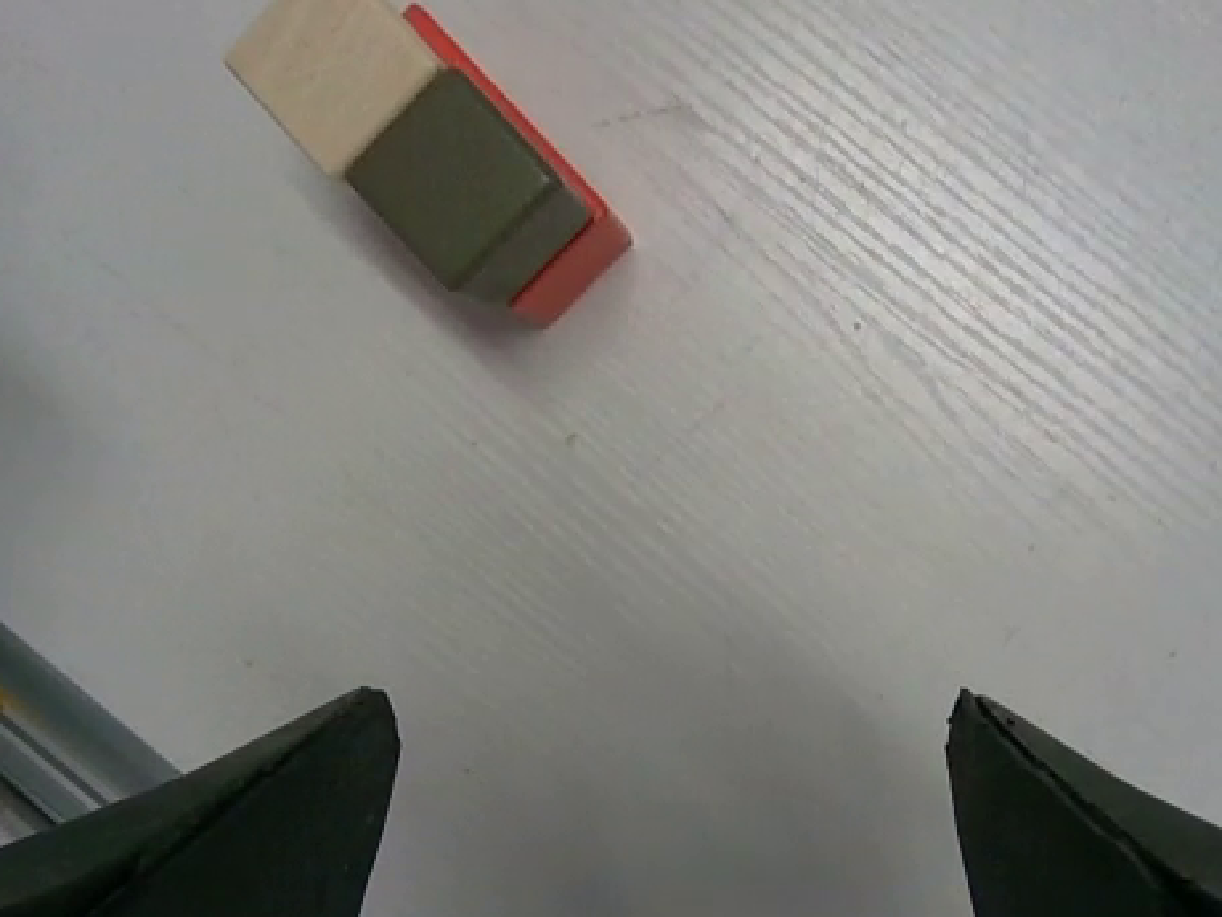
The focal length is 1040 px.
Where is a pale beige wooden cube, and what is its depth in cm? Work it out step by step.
Pixel: (327, 59)
Edges: (274, 3), (392, 121)
Size in the image = √((392 - 274)² + (121 - 3)²) = 167 px
True size ≈ 3.0 cm
Depth = focal length × true size / size in the image = 1040 × 3.0 / 167 = 18.7 cm
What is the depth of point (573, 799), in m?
0.260
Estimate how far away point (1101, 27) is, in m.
0.224
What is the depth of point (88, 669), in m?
0.270
